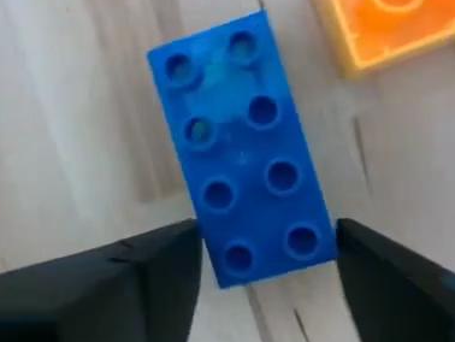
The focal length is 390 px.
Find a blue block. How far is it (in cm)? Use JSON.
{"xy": [218, 69], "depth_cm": 8.2}
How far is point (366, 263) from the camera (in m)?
0.08
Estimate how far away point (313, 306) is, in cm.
10.8
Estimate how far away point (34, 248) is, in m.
0.12
